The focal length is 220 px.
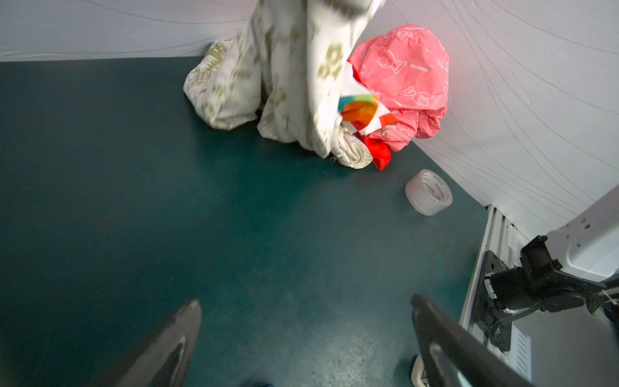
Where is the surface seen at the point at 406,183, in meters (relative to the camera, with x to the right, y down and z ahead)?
(0.249, -0.012, 0.542)

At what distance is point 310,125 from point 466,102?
48.9 cm

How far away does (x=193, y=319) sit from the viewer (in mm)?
89

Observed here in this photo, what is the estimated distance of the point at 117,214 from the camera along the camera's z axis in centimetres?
25.7

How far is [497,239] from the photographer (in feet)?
1.879

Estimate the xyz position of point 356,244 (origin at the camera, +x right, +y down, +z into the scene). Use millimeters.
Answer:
(86, 91, 378)

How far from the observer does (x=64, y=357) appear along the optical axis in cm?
18.7

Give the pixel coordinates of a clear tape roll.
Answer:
[428, 192]

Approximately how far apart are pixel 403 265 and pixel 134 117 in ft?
1.652

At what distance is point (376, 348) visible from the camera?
29.8 centimetres

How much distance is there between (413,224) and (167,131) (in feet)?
1.623

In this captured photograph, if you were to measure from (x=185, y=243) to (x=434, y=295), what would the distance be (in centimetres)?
41.8

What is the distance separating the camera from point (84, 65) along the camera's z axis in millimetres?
343

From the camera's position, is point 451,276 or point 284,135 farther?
point 451,276

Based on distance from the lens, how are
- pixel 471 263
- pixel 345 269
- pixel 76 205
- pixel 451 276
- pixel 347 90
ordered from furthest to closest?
pixel 471 263, pixel 451 276, pixel 347 90, pixel 345 269, pixel 76 205

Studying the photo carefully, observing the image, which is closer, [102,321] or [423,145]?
[102,321]

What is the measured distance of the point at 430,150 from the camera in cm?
67.4

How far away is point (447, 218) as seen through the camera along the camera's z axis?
535mm
